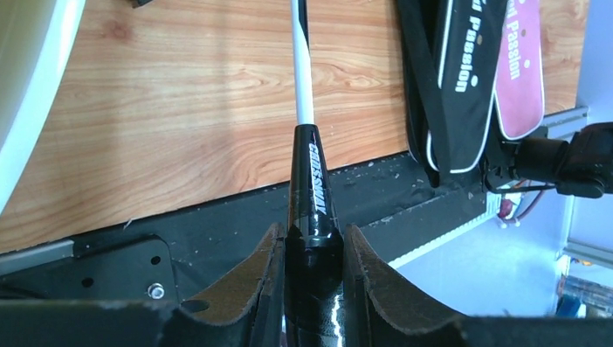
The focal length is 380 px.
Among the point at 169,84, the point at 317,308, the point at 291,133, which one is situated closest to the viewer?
the point at 317,308

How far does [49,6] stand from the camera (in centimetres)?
14.4

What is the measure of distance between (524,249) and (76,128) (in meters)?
0.692

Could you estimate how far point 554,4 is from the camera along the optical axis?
1.829ft

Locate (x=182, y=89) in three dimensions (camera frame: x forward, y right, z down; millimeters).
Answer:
(253, -82, -55)

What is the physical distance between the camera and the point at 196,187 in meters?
0.270

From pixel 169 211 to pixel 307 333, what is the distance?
16.7 cm

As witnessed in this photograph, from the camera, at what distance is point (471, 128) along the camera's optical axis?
38.6cm

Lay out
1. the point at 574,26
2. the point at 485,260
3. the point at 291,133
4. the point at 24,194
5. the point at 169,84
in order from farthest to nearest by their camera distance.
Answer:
1. the point at 574,26
2. the point at 485,260
3. the point at 291,133
4. the point at 169,84
5. the point at 24,194

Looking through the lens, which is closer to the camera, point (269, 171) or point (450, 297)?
point (269, 171)

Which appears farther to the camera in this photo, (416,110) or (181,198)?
(416,110)

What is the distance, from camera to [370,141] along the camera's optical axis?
14.53 inches

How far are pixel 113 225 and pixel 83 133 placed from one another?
5.9 cm

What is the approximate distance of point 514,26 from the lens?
438 millimetres

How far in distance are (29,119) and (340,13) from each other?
0.816ft

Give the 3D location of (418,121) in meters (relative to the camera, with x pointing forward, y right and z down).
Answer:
(0.380, 0.114, -0.053)

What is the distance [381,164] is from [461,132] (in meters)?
0.088

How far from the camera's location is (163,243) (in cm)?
25.6

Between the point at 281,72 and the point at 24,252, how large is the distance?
20.3 cm

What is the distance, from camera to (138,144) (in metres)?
0.242

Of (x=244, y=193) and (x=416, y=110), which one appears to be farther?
(x=416, y=110)

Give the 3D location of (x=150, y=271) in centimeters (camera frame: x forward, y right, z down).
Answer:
(25.5, -10.5, 6.6)

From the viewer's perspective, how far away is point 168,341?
35 millimetres
